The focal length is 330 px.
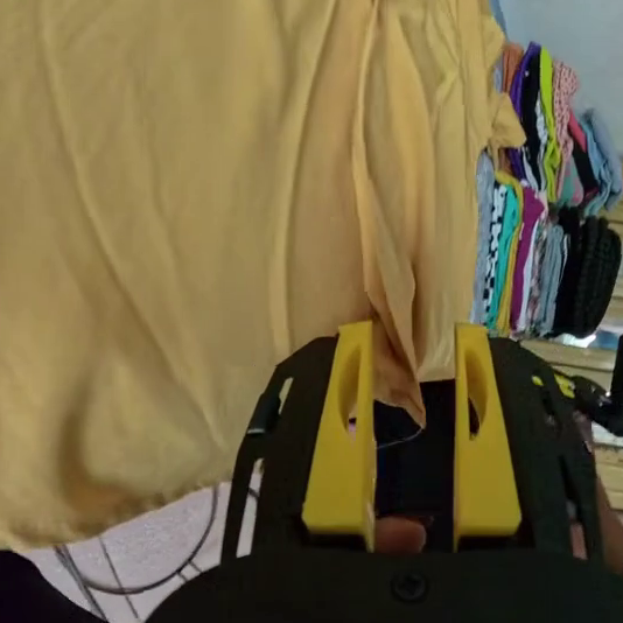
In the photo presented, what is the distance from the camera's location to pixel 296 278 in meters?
0.208

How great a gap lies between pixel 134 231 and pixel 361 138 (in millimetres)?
177

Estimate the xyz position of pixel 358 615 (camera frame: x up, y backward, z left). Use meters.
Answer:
(-0.049, -0.039, -0.004)

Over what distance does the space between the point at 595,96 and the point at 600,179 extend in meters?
0.367

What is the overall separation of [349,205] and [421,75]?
0.202m

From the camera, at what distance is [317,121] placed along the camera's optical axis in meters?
0.201

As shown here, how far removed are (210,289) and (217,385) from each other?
0.049 meters

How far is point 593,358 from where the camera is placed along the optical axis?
1230 millimetres

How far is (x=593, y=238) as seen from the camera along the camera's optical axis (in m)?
0.779

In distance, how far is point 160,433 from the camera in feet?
0.487

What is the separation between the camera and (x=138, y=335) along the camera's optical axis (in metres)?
0.142

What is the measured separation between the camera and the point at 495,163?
63.4cm

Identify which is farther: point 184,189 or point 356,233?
point 356,233

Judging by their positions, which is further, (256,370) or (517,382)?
(256,370)

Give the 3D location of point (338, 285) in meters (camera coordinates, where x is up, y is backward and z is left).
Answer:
(0.019, -0.239, -0.019)

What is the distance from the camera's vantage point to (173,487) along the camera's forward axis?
0.157m

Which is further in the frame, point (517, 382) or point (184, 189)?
point (184, 189)
